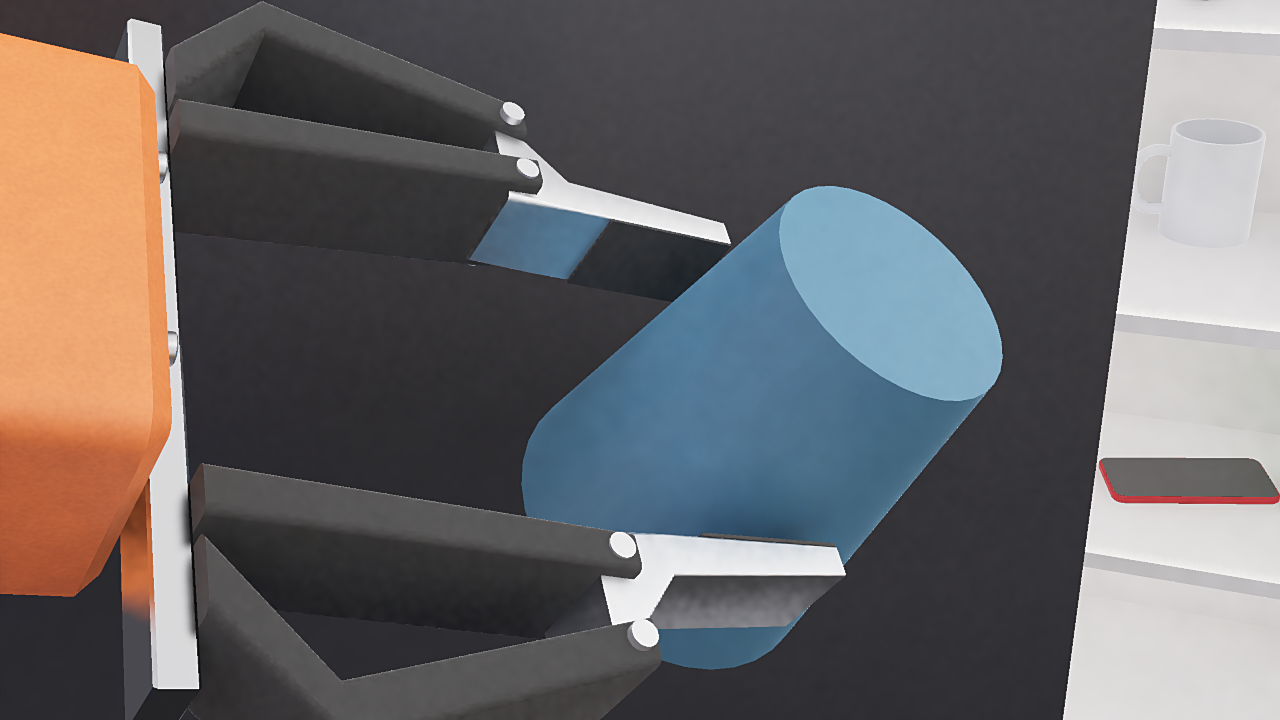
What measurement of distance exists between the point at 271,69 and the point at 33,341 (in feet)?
0.32

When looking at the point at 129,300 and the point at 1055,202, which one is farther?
the point at 1055,202

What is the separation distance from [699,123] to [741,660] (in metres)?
0.24

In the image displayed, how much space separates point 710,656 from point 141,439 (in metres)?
0.14

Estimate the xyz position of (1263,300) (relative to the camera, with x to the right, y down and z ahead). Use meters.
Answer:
(0.530, -0.051, 1.214)

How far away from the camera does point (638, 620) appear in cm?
21.2

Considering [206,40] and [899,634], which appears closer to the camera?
[206,40]

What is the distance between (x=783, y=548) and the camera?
24.3 centimetres

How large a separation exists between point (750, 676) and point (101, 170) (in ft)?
1.46

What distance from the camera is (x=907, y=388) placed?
23.6cm

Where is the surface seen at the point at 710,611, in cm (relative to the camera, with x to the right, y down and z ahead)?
(1.2, 4.3, 24.3)

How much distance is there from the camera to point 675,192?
49.0cm

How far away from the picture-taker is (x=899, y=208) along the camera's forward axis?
0.53 m

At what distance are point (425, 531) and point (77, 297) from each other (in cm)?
5.6

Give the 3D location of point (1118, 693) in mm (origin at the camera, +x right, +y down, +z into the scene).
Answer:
(500, 349, 1494)

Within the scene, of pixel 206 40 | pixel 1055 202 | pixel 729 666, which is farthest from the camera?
pixel 1055 202

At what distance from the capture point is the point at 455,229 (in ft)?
0.88

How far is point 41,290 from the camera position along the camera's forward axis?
0.18 m

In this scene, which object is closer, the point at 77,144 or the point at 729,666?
the point at 77,144

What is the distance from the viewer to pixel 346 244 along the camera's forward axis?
0.26 m

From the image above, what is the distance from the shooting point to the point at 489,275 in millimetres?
478

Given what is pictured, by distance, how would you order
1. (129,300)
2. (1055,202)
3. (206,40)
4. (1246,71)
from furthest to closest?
(1246,71) → (1055,202) → (206,40) → (129,300)

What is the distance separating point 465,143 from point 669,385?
63mm
